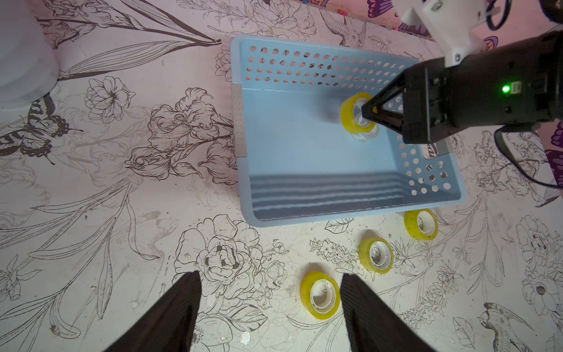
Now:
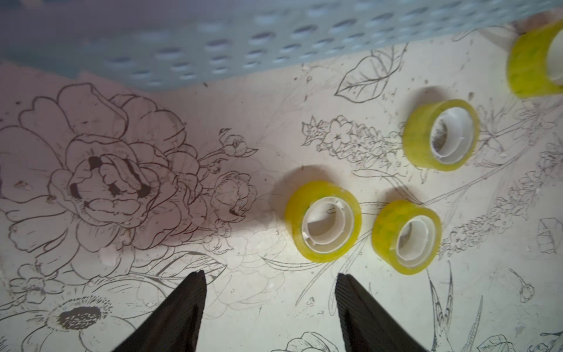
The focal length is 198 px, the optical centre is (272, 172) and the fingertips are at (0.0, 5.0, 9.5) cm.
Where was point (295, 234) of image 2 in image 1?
[306, 299]
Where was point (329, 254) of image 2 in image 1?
[324, 314]
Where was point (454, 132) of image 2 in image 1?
[383, 253]
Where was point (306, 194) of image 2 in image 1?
[312, 277]
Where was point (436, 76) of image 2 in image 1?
[370, 224]
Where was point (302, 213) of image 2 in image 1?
[310, 287]
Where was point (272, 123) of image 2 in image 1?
[296, 239]
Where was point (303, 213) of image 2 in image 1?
[311, 286]
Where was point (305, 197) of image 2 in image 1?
[312, 278]
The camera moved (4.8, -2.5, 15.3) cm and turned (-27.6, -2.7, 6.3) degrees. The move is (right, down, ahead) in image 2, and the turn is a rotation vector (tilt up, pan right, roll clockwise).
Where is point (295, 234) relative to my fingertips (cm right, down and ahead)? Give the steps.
In image 1: (306, 299)
Lens distortion: small, but non-square pixels can throw off triangulation
Depth ~ 12.2 cm
Right of the camera ~ 1.4 cm
Down from the camera ~ 3.6 cm
Offset = (right, down, depth) - fingertips = (1.4, 3.6, 12.2) - (0.0, 5.0, 9.5) = (1.4, -1.4, 2.7) cm
Between the fingers? no
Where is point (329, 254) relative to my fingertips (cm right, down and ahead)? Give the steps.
In image 1: (324, 314)
Lens distortion: small, but non-square pixels can throw off triangulation
Depth ~ 12.9 cm
Right of the camera ~ 3.7 cm
Down from the camera ~ 5.0 cm
Offset = (right, down, depth) - fingertips = (3.7, 5.0, 12.9) - (0.0, 5.0, 9.5) = (3.7, 0.0, 3.4) cm
Between the fingers? no
